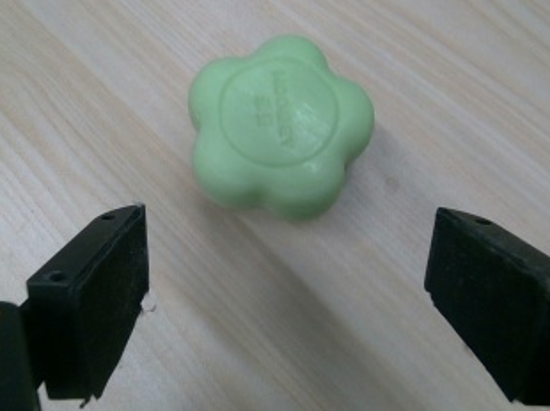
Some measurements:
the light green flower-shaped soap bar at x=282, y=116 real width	6cm.
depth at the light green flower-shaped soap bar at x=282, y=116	12cm.
